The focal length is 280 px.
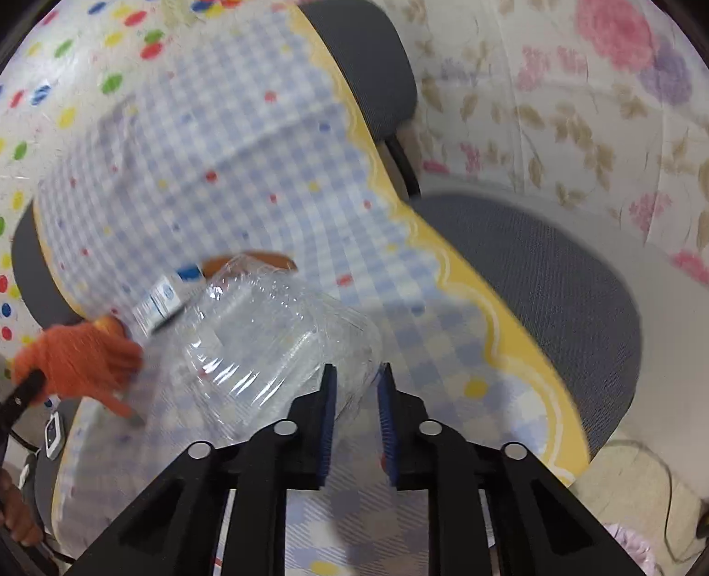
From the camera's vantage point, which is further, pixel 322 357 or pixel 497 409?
pixel 322 357

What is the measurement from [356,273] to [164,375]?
0.215 metres

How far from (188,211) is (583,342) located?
442 millimetres

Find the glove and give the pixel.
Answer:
(77, 358)

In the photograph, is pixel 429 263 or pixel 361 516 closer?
pixel 361 516

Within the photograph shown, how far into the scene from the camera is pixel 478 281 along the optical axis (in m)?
0.194

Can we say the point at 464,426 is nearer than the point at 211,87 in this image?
Yes

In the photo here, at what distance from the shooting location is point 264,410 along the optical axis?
170 millimetres

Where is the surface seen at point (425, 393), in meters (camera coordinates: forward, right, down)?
(0.147, 0.040, 0.059)

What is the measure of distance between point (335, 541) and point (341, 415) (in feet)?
0.247

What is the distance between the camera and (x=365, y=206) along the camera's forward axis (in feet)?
1.199

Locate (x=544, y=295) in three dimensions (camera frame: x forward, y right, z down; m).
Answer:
(0.162, 0.130, 0.003)

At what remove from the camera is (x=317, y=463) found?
6.6cm

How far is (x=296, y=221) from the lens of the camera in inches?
14.69

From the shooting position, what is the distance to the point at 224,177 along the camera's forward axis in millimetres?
326

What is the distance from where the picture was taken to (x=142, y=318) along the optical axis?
1.001 ft

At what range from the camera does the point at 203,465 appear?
0.056 meters

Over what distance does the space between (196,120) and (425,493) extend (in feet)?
1.446
